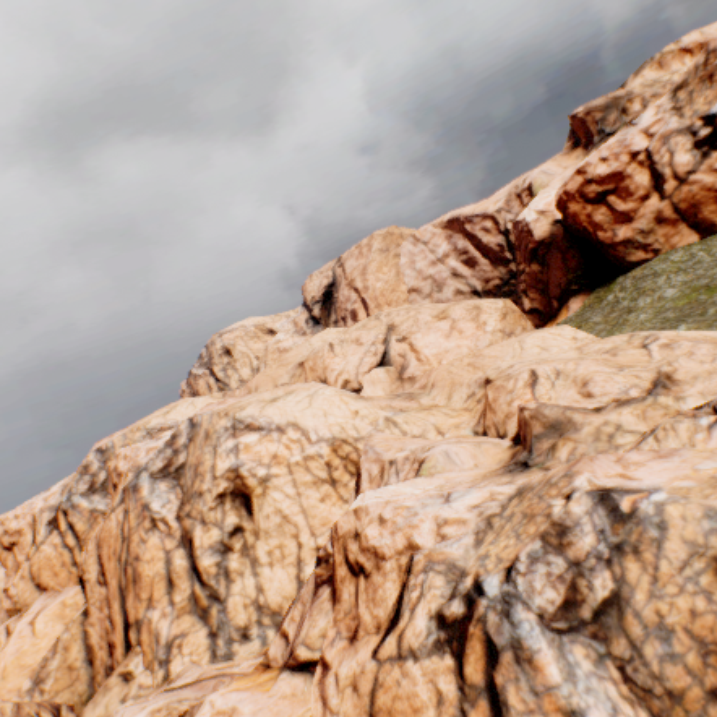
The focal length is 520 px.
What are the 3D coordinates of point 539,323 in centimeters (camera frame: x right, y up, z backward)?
(2071, 409, -5780)

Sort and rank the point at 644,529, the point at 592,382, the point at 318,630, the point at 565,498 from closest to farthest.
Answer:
the point at 644,529, the point at 565,498, the point at 318,630, the point at 592,382

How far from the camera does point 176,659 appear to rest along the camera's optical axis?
27035 mm

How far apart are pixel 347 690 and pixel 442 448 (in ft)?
40.6

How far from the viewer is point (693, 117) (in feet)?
130

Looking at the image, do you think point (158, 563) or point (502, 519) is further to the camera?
point (158, 563)

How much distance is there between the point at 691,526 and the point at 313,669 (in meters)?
12.6

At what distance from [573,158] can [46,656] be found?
71.6 meters

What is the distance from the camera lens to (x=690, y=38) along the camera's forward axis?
55338mm

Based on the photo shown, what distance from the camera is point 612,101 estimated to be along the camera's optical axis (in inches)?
2344

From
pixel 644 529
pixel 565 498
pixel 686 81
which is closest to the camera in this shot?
pixel 644 529

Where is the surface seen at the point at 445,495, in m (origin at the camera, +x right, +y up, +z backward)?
(2.40, -3.68, -14.37)

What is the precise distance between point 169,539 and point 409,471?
46.4 feet

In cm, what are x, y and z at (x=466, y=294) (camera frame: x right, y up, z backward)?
(1637, 981, -7666)

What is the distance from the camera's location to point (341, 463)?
28.8m

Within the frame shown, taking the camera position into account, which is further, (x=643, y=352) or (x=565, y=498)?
(x=643, y=352)

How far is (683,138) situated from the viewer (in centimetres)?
3959

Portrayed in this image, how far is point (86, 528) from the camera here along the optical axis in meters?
42.3

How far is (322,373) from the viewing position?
47878mm

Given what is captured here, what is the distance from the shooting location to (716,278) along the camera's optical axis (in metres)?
33.8

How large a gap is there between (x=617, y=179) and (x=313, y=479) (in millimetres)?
38059

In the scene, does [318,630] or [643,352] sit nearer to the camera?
[318,630]

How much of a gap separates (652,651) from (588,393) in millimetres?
15857
